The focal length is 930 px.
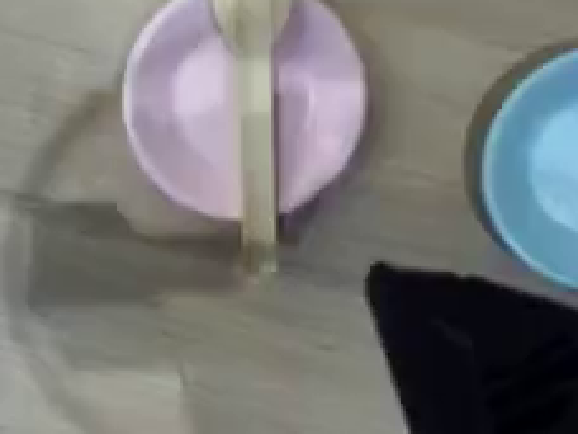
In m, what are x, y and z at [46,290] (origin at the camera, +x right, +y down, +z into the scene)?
(-0.086, 0.026, 0.320)

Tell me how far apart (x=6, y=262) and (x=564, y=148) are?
19.1 cm

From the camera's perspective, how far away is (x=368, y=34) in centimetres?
31.3

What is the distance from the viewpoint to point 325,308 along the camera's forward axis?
327 mm

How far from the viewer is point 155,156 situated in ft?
1.001

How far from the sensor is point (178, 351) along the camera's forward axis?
326mm

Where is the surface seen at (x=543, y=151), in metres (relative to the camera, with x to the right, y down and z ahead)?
(0.081, -0.022, 0.317)

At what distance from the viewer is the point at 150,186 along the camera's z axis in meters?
0.317

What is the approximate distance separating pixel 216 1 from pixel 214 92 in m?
0.031

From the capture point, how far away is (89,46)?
0.308 meters

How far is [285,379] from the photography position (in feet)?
1.081

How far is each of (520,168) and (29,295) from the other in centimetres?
17.2

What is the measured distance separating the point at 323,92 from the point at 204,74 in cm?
3.9

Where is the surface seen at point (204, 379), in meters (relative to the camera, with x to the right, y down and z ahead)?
(-0.030, 0.057, 0.328)

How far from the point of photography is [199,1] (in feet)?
0.977

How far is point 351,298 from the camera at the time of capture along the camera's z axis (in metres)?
0.326

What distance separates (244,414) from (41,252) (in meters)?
0.092

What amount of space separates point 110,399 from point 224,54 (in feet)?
0.421
